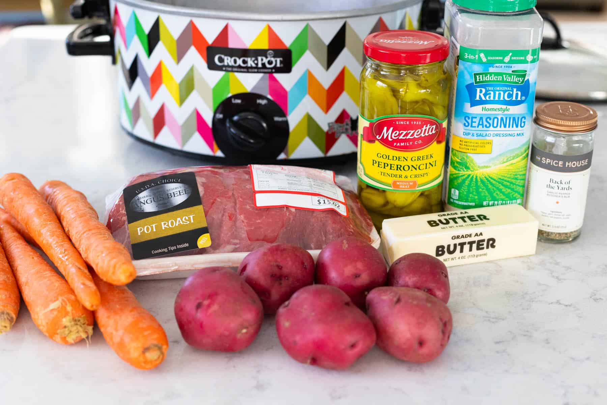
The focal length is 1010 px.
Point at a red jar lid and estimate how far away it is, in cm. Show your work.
Position in the image: (406, 47)
Opposite edges: (364, 45), (449, 48)
Span in pixels = √((449 − 364)² + (48 − 45)²) = 85 px
True span ≈ 6.6 cm
Distance = focal length × true span / span in pixels = 1010 × 6.6 / 85 = 78.4 cm
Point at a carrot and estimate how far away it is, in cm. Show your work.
Position in the image: (89, 234)
Opposite edges: (48, 181), (128, 282)
Span in pixels = √((128 − 48)² + (282 − 181)²) = 129 px
True span ≈ 10.0 cm
Distance = focal length × true span / span in pixels = 1010 × 10.0 / 129 = 78.3 cm
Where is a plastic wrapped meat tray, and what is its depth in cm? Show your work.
Position in the image: (246, 219)
Opposite edges: (110, 231), (365, 212)
Span in pixels = √((365 − 110)² + (231 − 212)²) = 256 px
True span ≈ 20.6 cm
Distance = focal length × true span / span in pixels = 1010 × 20.6 / 256 = 81.3 cm
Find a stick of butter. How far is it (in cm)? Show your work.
Position in the image: (462, 235)
Opposite edges: (381, 238), (537, 231)
Span in pixels = √((537 − 381)² + (238 − 231)²) = 156 px
True span ≈ 12.6 cm
Distance = focal length × true span / span in pixels = 1010 × 12.6 / 156 = 81.6 cm
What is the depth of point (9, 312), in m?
0.73
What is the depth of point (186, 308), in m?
0.70
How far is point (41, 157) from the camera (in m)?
1.02
